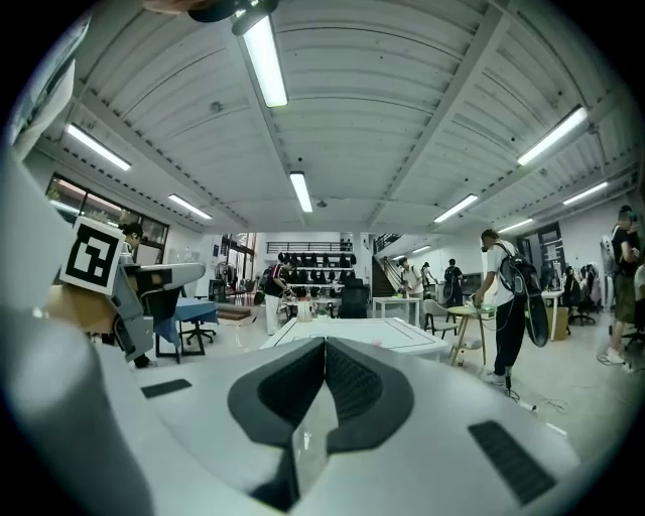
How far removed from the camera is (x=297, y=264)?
383.1cm

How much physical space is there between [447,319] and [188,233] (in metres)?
6.677

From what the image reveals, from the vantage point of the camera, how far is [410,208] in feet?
11.070

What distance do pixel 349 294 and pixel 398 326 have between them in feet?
5.584

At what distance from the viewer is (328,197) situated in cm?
305.2

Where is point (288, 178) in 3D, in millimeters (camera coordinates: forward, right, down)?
(2245, -608, -1359)

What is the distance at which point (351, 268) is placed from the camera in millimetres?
3776

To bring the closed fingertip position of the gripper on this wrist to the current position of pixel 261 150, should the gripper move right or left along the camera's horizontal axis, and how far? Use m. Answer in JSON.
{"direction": "left", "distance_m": 0.931}

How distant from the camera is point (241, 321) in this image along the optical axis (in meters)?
3.421

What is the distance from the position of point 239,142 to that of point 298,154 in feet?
2.857

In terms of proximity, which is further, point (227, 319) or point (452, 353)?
point (227, 319)

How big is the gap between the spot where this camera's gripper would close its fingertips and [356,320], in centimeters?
104.1

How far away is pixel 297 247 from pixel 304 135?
135.52 inches

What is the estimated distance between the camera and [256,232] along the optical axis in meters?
4.497

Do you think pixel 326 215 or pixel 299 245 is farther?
pixel 299 245

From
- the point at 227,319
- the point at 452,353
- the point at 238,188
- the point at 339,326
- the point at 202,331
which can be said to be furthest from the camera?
the point at 227,319

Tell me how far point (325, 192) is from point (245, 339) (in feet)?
10.710

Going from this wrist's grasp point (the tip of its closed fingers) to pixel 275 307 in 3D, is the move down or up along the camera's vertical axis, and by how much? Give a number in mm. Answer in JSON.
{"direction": "down", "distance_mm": 837}

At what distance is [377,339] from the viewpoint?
26.98 inches

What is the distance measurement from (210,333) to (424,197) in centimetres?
523.8

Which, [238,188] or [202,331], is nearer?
[202,331]

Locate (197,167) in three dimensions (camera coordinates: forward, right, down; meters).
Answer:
(1.884, -2.220, -1.630)

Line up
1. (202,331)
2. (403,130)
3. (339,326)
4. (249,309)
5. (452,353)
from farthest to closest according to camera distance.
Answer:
(249,309) > (202,331) > (452,353) > (403,130) > (339,326)

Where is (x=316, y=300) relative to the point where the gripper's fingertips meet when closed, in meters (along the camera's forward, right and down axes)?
(3.438, -0.212, 0.864)

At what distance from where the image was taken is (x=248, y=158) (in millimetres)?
1935

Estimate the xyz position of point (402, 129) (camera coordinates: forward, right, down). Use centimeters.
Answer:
(141.3, 95.5, -166.3)

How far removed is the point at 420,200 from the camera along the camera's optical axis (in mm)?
2984
